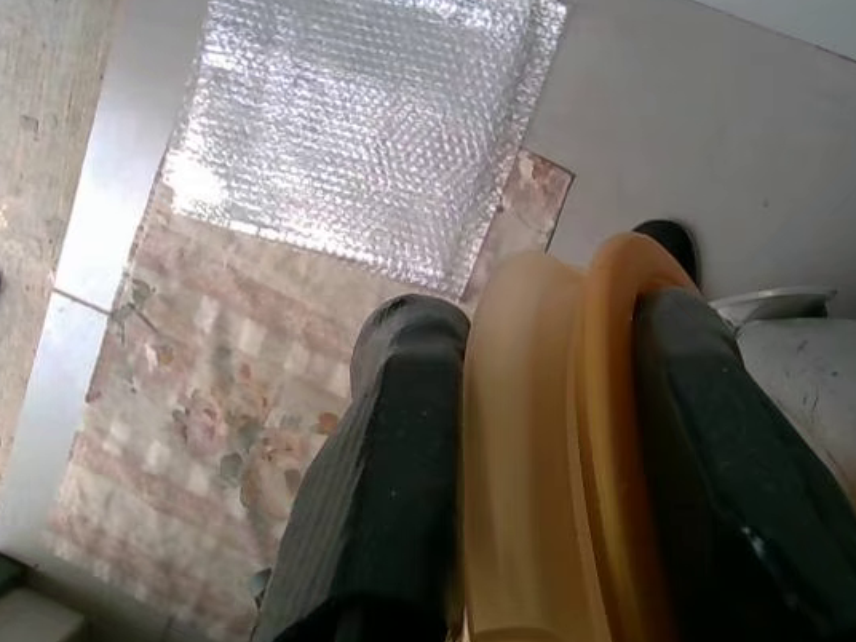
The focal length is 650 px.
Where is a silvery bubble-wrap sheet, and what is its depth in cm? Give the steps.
Position in the image: (364, 91)
Edge pixels: (200, 56), (517, 151)
Size in pixels = sqrt((517 - 200)^2 + (151 - 56)^2) = 331 px
Physical size: about 32.2 cm
Depth = focal length * physical size / size in pixels = 650 * 32.2 / 331 = 63.2 cm
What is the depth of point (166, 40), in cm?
63.6
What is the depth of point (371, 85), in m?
0.605
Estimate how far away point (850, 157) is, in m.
0.584
